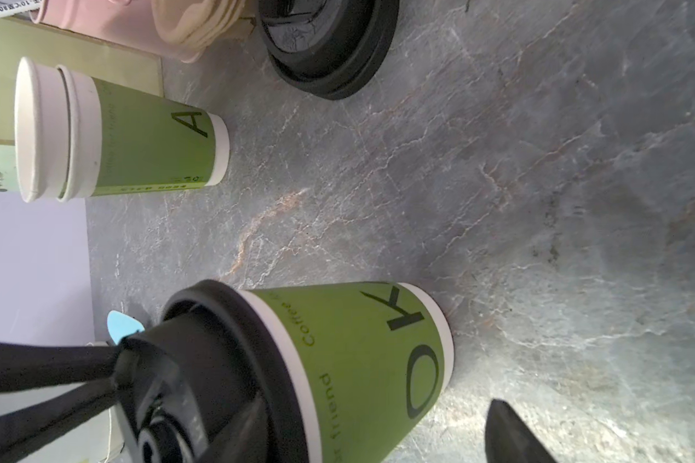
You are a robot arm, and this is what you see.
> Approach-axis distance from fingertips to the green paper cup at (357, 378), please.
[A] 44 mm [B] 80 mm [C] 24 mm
C
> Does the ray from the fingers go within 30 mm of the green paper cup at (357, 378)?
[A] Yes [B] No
A
